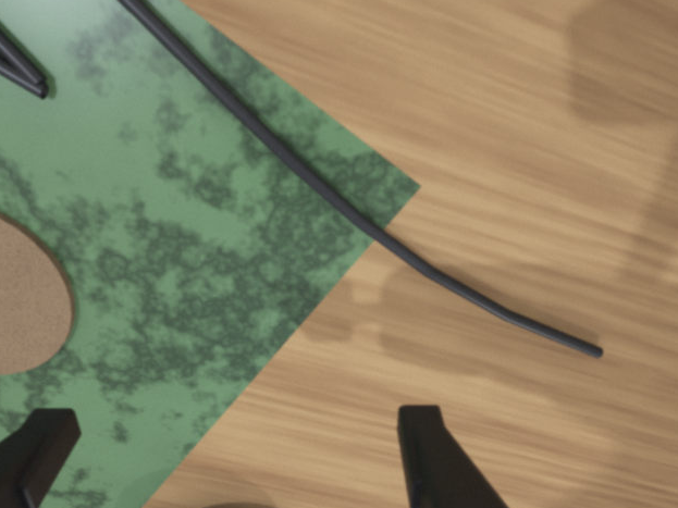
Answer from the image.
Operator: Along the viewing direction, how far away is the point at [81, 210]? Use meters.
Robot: 0.204 m
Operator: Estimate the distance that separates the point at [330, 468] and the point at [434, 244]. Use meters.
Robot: 0.146 m
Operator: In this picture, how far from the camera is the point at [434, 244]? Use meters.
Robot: 0.215 m
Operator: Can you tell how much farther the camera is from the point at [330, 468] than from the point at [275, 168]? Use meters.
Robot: 0.078 m
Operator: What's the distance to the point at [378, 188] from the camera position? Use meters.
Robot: 0.203 m
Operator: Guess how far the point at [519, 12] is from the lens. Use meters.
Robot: 0.175 m
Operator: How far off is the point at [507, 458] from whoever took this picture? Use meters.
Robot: 0.277 m
